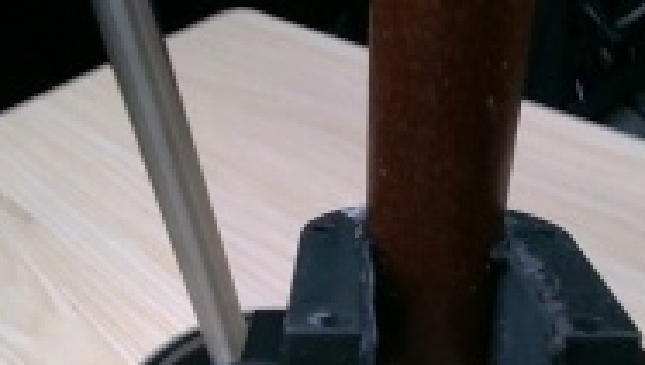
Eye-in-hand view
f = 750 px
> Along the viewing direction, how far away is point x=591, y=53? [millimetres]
Approximately 1574 millimetres.
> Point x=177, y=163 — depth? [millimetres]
Roughly 261 millimetres.
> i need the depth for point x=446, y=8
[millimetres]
That's 76 millimetres.
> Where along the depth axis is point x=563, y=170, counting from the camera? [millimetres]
Estimated at 476 millimetres.
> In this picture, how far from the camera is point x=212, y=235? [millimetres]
It's 284 millimetres away.
